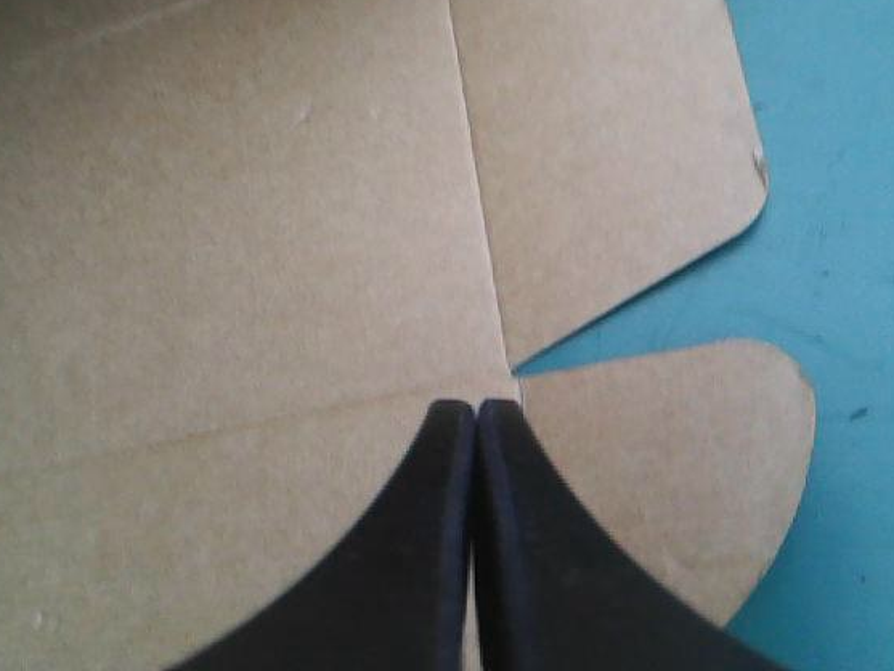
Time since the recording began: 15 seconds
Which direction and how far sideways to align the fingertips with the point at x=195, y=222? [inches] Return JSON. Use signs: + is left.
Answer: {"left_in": 4.4}
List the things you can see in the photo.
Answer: Cardboard, blue surface, dark gripper fingers
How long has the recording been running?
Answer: It has been running for 15 seconds.
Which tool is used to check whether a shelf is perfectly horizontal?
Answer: A spirit level
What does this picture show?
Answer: A close-up of a creased brown cardboard piece with rounded flaps on a blue surface, with dark gripper fingers at the bottom.
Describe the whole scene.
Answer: A flattened piece of brown cardboard with fold lines covers most of the view, and two flaps with rounded corners stick out on its right side. It lies on a blue surface with a few dark marks. Two dark gripper fingers reach in from the bottom edge, their tips close together.
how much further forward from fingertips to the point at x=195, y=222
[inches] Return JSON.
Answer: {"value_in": 7.8}
